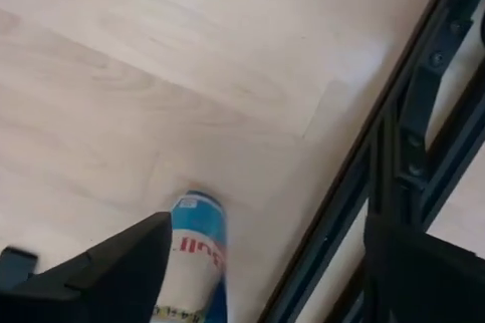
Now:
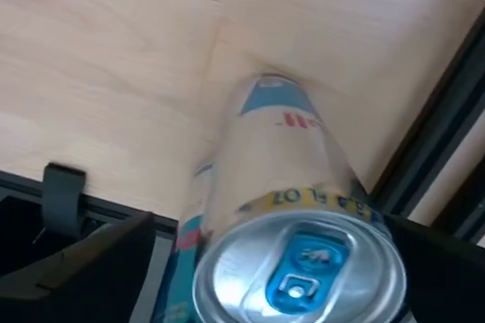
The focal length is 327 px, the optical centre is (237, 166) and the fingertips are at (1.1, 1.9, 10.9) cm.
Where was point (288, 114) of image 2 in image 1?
[185, 239]
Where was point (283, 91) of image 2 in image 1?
[194, 214]
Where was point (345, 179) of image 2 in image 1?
[201, 299]
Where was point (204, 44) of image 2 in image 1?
[145, 166]
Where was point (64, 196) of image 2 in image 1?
[15, 275]
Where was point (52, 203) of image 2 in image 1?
[4, 279]
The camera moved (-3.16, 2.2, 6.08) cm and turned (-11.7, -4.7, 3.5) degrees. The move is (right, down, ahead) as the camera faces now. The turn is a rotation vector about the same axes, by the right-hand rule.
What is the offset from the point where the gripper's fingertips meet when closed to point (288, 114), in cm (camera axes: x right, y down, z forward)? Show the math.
In image 1: (185, 239)
Lens distortion: small
Without the rotation = (185, 239) rotated by (11.7, 4.7, -3.5) degrees = (216, 173)
Shift in x = 216 − 288 = -72 px
Pixels from centre = 216 − 237 = -21 px
Depth = (focal length × move right − pixels from centre × move ahead) / shift = (327 × (-3.16) − (-21) × 6.08) / (-72) = (-1033.32 − (-127.68)) / (-72) = -905.64 / (-72) = 12.6 cm
Right of the camera = (x − centre x) × depth / focal length = (288 − 237) × 12.6 / 327 = 2.0 cm
Down from the camera = (y − centre y) × depth / focal length = (114 − 166) × 12.6 / 327 = -2.0 cm
Offset = (right, down, depth) − fingertips = (2.0, -2.0, 12.6) − (1.1, 1.9, 10.9) = (0.9, -3.9, 1.7) cm
If I closed now, would that point be between the fingertips? no
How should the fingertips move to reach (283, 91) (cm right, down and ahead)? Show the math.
In image 1: (194, 214)
Lens distortion: small
Without the rotation = (194, 214) rotated by (11.7, 4.7, -3.5) degrees = (222, 148)
Shift in x = 222 − 283 = -61 px
Pixels from centre = 222 − 237 = -15 px
Depth = (focal length × move right − pixels from centre × move ahead) / shift = (327 × (-3.16) − (-15) × 6.08) / (-61) = (-1033.32 − (-91.2)) / (-61) = -942.12 / (-61) = 15.4 cm
Right of the camera = (x − centre x) × depth / focal length = (283 − 237) × 15.4 / 327 = 2.2 cm
Down from the camera = (y − centre y) × depth / focal length = (91 − 166) × 15.4 / 327 = -3.5 cm
Offset = (right, down, depth) − fingertips = (2.2, -3.5, 15.4) − (1.1, 1.9, 10.9) = (1.1, -5.4, 4.5) cm
If I closed now, would that point be between the fingertips? no
